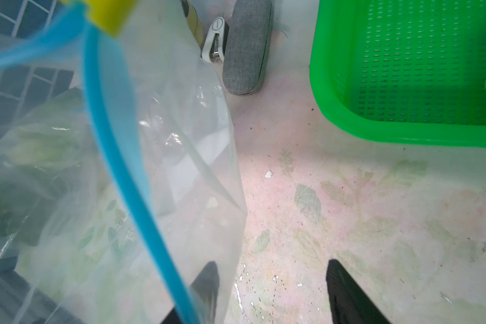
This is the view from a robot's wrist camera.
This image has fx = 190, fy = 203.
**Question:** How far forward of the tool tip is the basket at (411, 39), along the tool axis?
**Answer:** 21.9 cm

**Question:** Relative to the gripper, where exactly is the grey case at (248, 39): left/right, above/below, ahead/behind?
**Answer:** left: 3.1 cm, up: 10.6 cm, forward: 26.8 cm

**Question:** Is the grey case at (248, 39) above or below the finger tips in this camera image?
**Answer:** above

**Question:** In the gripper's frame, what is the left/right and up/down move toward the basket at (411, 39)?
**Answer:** right: 17.9 cm, up: 10.4 cm

